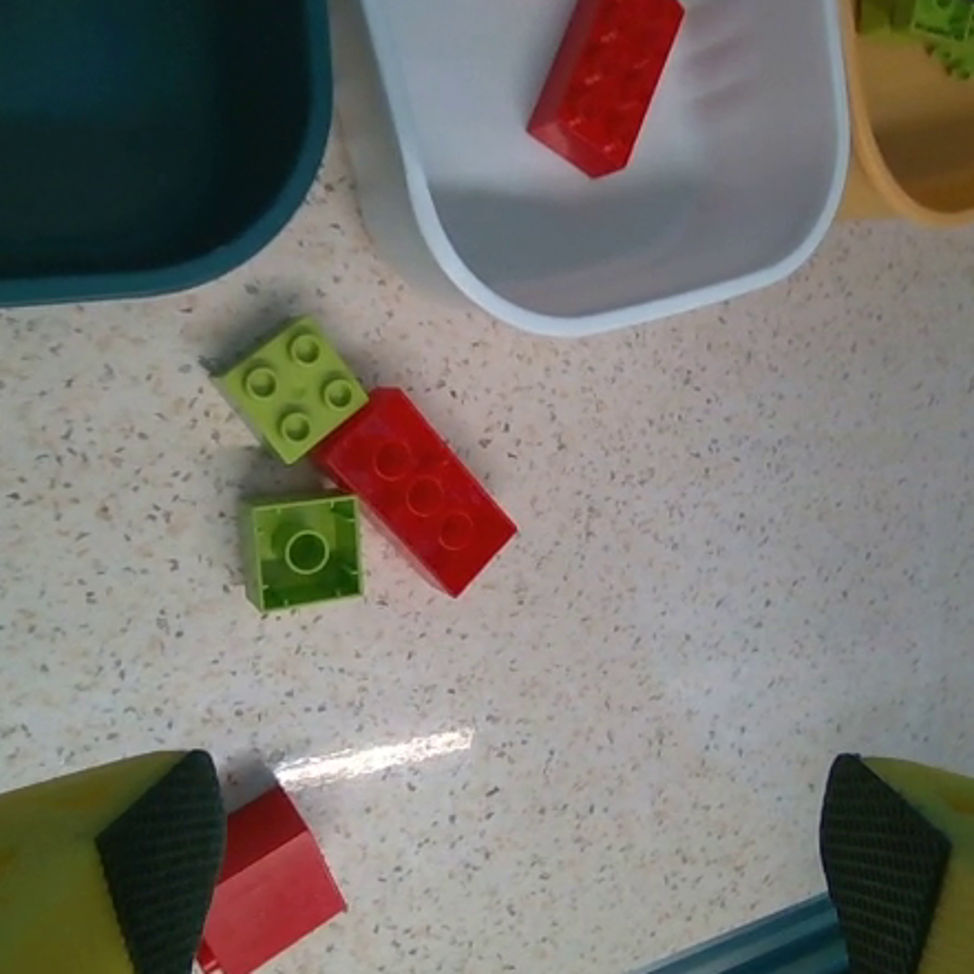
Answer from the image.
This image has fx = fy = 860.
Query: Along the horizontal axis, is the red brick located at (418, 491) to the left of the gripper?
Result: Yes
Query: Moving forward 9.4 cm, would the gripper's fingertips stop short of the red brick located at (418, 491)?
Result: Yes
